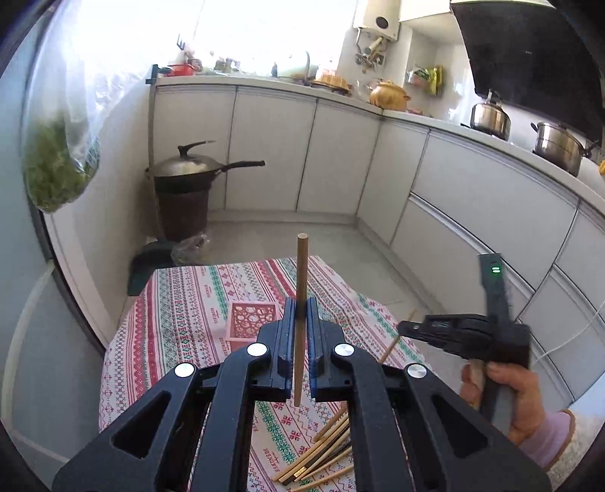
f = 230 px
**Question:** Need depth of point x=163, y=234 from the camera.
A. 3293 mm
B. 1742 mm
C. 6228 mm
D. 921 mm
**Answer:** D

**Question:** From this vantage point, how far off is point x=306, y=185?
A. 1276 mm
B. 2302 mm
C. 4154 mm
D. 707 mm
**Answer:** A

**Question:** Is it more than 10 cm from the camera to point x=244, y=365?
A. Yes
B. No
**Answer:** B

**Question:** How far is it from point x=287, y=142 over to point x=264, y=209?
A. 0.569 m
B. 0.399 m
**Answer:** B

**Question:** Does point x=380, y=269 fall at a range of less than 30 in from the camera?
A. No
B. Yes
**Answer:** A

